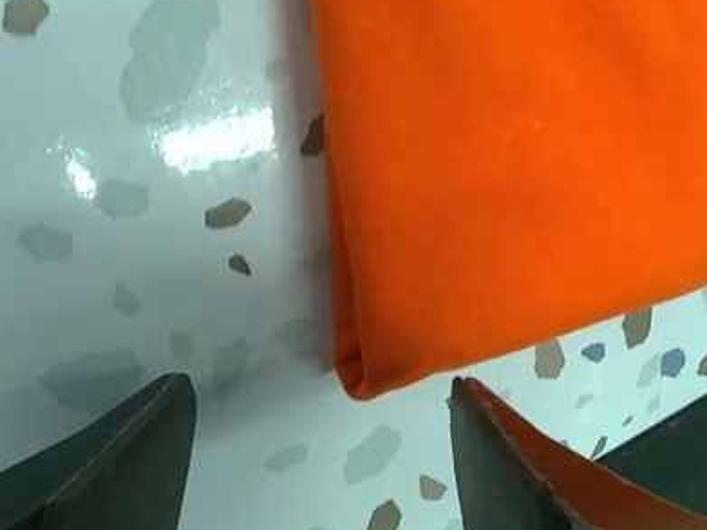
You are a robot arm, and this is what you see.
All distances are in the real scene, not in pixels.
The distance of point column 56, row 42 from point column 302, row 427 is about 10.6 cm.
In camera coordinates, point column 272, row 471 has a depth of 18.0 cm.
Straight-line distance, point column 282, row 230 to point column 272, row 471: 6.4 cm.
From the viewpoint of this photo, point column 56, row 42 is 12.5 cm away.
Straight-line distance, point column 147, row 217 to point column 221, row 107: 2.7 cm.
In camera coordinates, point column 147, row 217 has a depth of 14.3 cm.
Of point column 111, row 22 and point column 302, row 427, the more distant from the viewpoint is point column 302, row 427.
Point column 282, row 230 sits 16.0 cm from the camera.
